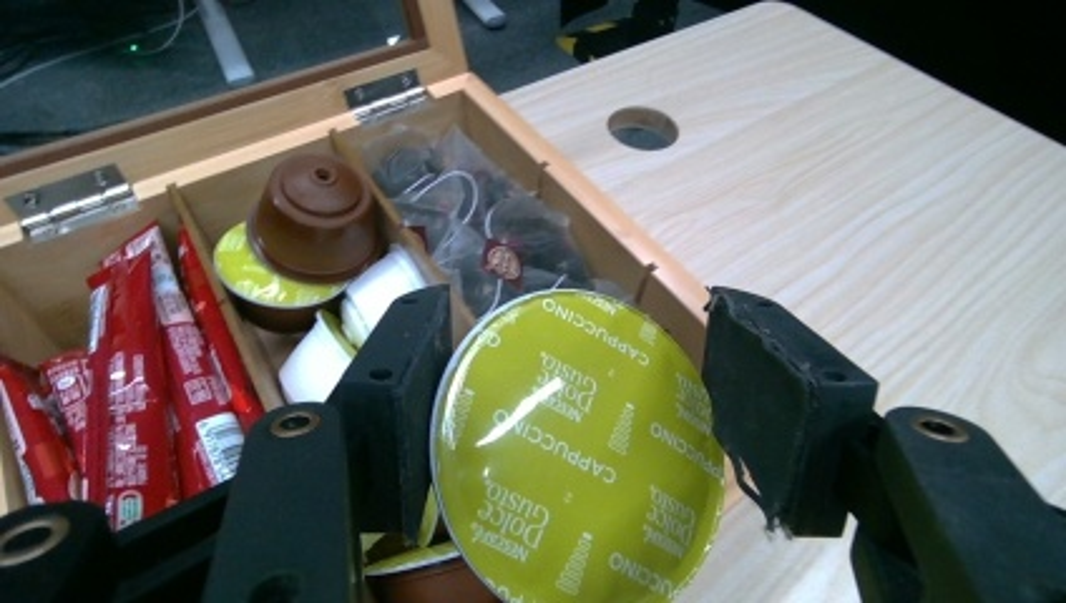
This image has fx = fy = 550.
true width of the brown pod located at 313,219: 48 millimetres
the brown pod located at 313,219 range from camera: 201 millimetres
